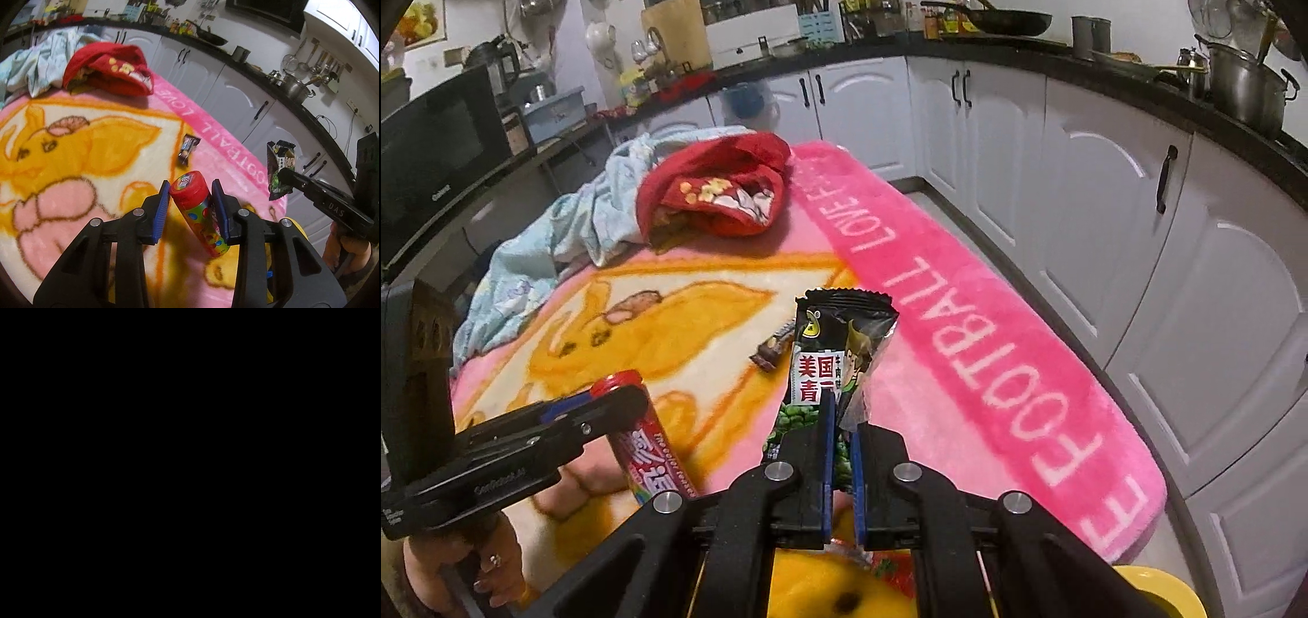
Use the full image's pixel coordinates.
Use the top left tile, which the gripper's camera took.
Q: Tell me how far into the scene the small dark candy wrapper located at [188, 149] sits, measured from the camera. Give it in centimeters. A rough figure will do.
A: Roughly 25 cm from the viewpoint.
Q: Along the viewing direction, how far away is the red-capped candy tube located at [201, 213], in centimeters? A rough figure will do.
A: About 10 cm from the camera.
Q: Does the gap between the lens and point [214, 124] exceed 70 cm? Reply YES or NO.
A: NO
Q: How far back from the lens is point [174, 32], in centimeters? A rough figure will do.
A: It's about 142 cm away.
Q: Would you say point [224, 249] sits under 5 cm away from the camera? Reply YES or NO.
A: NO
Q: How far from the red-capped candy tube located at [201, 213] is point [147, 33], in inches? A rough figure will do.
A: roughly 60 in
